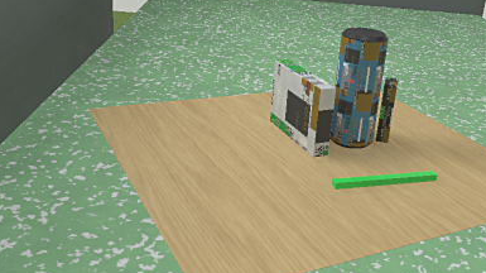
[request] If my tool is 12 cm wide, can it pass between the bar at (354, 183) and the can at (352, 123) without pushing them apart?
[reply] No
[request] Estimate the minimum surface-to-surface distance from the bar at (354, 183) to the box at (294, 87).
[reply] 6 cm
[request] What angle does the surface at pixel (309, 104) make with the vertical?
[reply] 0 degrees
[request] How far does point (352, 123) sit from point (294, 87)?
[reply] 8 cm
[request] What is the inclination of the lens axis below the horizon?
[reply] 23 degrees
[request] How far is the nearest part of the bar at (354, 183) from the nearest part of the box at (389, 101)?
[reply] 9 cm
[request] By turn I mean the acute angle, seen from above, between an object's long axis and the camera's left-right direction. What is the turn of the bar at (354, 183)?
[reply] 14 degrees
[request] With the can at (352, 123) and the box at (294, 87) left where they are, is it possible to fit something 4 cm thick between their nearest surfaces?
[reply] No
